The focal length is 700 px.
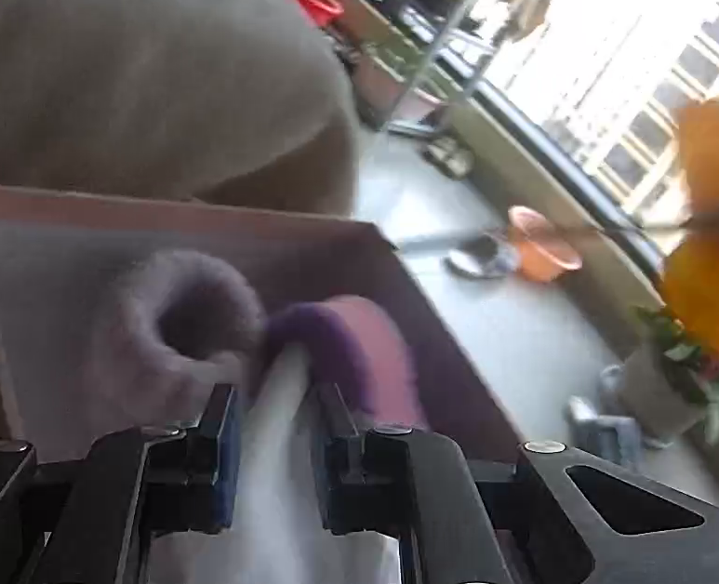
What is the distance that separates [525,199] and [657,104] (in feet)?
1.818

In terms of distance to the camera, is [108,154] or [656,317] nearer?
[108,154]

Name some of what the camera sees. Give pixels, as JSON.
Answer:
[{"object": "pink box", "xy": [10, 305]}]

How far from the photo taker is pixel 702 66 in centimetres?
198.5

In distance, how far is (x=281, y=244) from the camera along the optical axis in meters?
0.307

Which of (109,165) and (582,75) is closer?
(109,165)

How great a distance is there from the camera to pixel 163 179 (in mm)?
291

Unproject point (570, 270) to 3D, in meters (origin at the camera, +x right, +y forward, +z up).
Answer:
(0.611, 1.957, 0.055)

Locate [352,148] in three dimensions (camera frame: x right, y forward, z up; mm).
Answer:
(-3, 339, 70)

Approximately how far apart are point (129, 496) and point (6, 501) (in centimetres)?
1.6

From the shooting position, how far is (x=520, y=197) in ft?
7.173

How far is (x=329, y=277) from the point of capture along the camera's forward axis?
0.339 metres

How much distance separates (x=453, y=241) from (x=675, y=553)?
1.830m

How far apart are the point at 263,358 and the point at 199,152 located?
0.099 m

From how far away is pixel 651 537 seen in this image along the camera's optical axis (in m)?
0.073

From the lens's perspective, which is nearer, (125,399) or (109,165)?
(125,399)

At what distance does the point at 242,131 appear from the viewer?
0.300 metres

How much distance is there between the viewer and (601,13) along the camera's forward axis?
2128 millimetres
